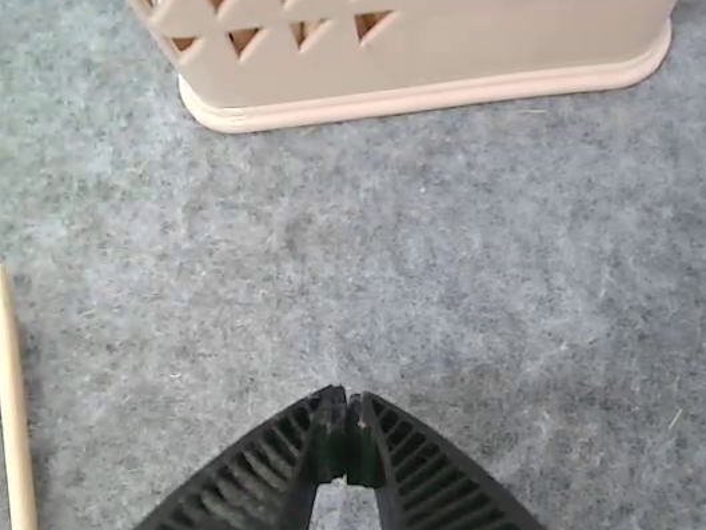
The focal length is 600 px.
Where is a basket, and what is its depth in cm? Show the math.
Location: (411, 88)
Edges: (171, 60), (662, 60)
Span in pixels = 662 − 171 = 491 px
Real span ≈ 13.6 cm
Depth = focal length × real span / span in pixels = 600 × 13.6 / 491 = 16.6 cm
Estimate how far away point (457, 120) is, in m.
0.178
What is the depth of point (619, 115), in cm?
17.4
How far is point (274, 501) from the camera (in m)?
0.092
